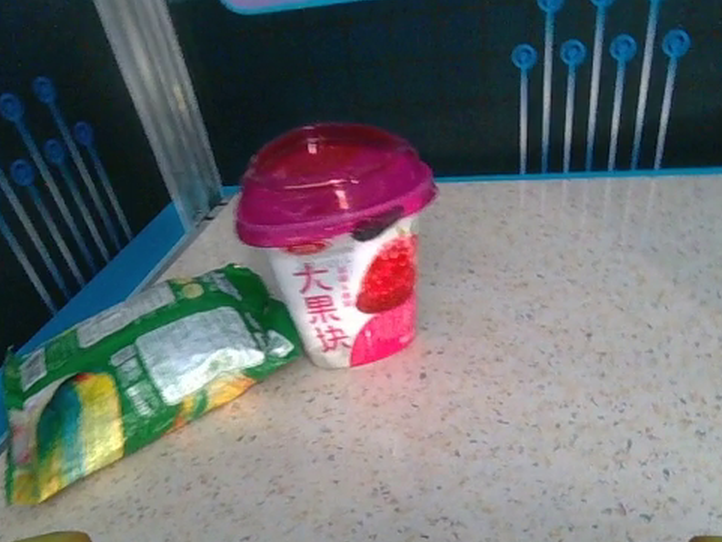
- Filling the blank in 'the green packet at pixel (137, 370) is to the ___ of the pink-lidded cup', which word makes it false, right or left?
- Right
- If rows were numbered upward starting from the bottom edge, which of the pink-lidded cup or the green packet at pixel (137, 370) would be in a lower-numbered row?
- The green packet
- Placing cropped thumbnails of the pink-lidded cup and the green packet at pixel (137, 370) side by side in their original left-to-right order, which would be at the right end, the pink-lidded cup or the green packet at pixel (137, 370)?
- The pink-lidded cup
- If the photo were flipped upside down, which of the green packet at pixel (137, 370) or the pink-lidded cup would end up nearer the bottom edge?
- The pink-lidded cup
